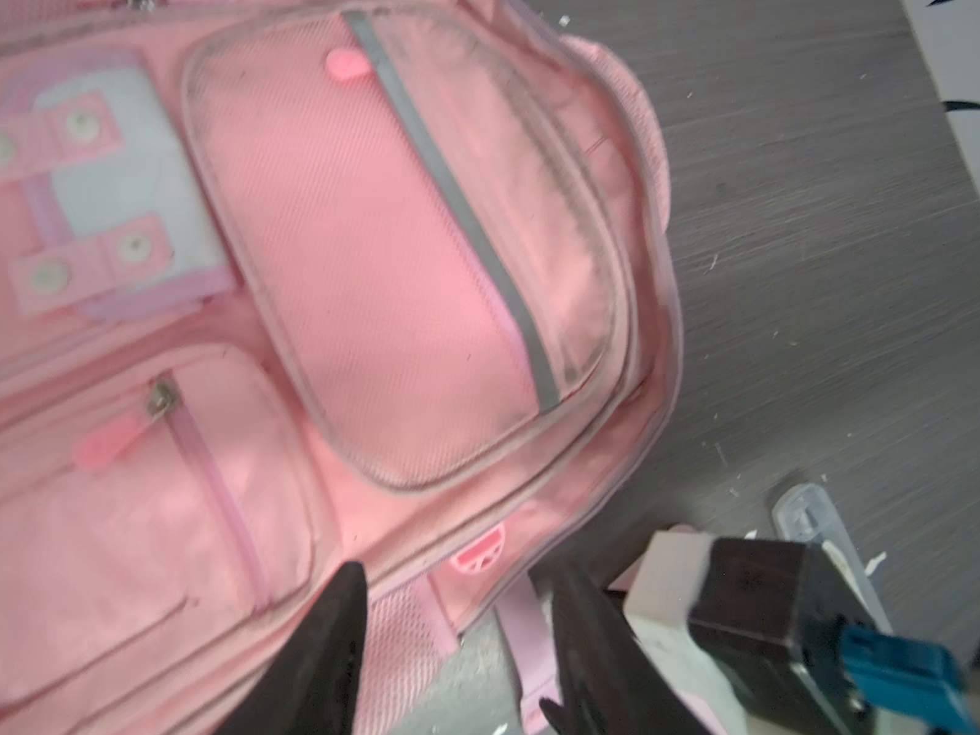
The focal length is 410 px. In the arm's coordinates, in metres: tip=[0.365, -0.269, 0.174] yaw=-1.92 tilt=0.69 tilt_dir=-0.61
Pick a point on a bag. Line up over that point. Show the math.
Bag: at (266, 321)
Spot straight below the gripper: (406, 521)
Offset right in the image ≈ -0.062 m
Offset up in the image ≈ 0.081 m
Image right, in the arm's axes = (cos(yaw), sin(yaw)) = (cos(-1.92), sin(-1.92)) = (-0.342, -0.940)
Image up, in the arm's axes = (-sin(yaw), cos(yaw)) = (0.940, -0.342)
Move = offset right * image right + offset up * image up = -0.062 * (-0.342, -0.940) + 0.081 * (0.940, -0.342) = (0.097, 0.031) m
Goal = tip + move = (0.365, -0.269) + (0.097, 0.031) = (0.462, -0.238) m
Distance to move = sqrt(0.097^2 + 0.031^2) = 0.102 m
Already lined up (within 0.02 m)? 0.102 >= 0.02, so no
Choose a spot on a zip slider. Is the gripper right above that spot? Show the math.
Zip slider: at (102, 444)
Spot straight below the gripper: (406, 521)
Offset right in the image ≈ -0.120 m
Offset up in the image ≈ 0.033 m
Image right, in the arm's axes = (cos(yaw), sin(yaw)) = (cos(-1.92), sin(-1.92)) = (-0.342, -0.940)
Image up, in the arm's axes = (-sin(yaw), cos(yaw)) = (0.940, -0.342)
Move = offset right * image right + offset up * image up = -0.120 * (-0.342, -0.940) + 0.033 * (0.940, -0.342) = (0.072, 0.102) m
Goal = tip + move = (0.365, -0.269) + (0.072, 0.102) = (0.437, -0.167) m
Distance to move = sqrt(0.072^2 + 0.102^2) = 0.125 m
Lined up (within 0.02 m)? 0.125 >= 0.02, so no
